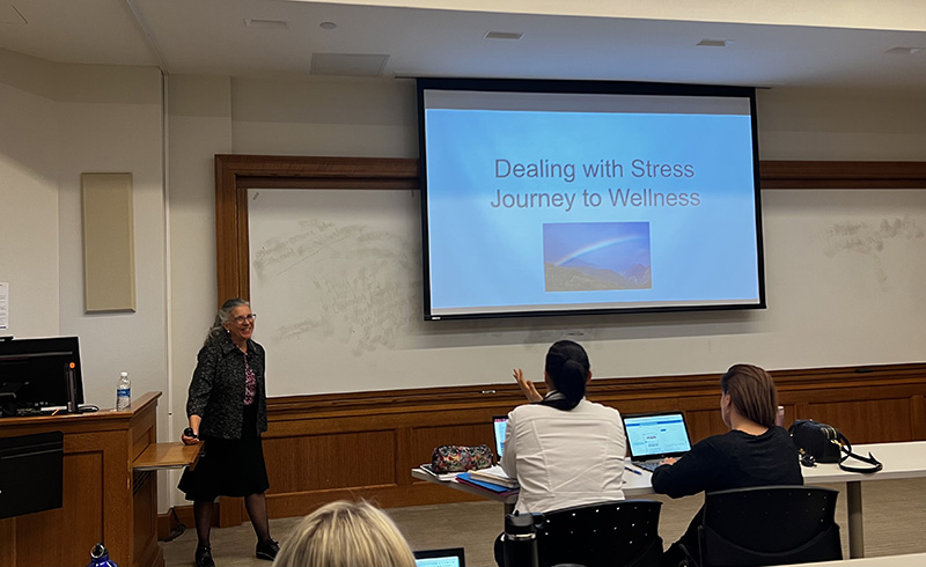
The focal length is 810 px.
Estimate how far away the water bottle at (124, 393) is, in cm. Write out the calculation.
Edges: (124, 371), (122, 410)
Real span ≈ 19.4 cm
Span in pixels = √((124 − 122)² + (410 − 371)²) = 39 px
Depth = focal length × real span / span in pixels = 810 × 19.4 / 39 = 402.9 cm
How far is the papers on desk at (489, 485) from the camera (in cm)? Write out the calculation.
Edges: (456, 474), (515, 491)
Real span ≈ 24.4 cm
Span in pixels = √((515 − 456)² + (491 − 474)²) = 61 px
Depth = focal length × real span / span in pixels = 810 × 24.4 / 61 = 324.0 cm
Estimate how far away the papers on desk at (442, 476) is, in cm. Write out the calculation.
Edges: (418, 468), (456, 479)
Real span ≈ 16.4 cm
Span in pixels = √((456 − 418)² + (479 − 468)²) = 40 px
Depth = focal length × real span / span in pixels = 810 × 16.4 / 40 = 332.1 cm
